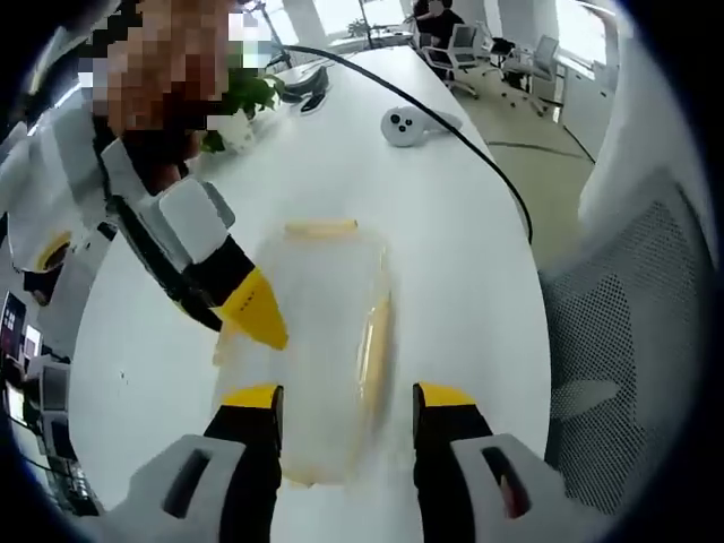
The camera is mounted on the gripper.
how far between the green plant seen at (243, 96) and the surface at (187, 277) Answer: It's about 53.3 cm.
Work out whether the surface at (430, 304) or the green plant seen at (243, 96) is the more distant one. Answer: That would be the green plant seen at (243, 96).
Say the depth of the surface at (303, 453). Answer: I'd estimate 16.4 cm.
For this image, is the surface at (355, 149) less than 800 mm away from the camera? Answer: yes
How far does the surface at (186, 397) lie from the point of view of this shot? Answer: I'd say 20.8 cm.
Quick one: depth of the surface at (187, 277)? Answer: 7.7 cm from the camera.
